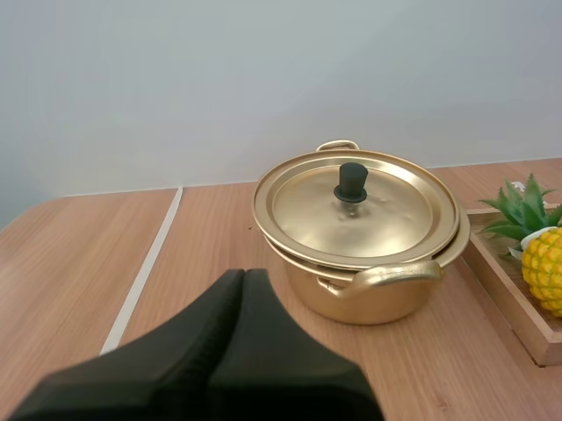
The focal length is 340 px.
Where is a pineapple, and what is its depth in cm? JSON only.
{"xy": [528, 224], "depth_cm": 28.2}
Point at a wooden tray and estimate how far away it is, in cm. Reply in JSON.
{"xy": [537, 328], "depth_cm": 23.2}
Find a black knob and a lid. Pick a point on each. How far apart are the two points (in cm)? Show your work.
Black knob: at (349, 192), depth ≈ 28.0 cm
Lid: at (314, 210), depth ≈ 28.3 cm
Offset in the image plane ≈ 3.2 cm
Depth offset = 28.3 − 28.0 = 0.3 cm
Straight-line distance = √(offset in the image plane² + depth offset²) = √(3.2² + 0.3²) = 3.2 cm
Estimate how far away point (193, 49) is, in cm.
39.8
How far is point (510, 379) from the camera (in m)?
0.228
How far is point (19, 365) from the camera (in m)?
0.263
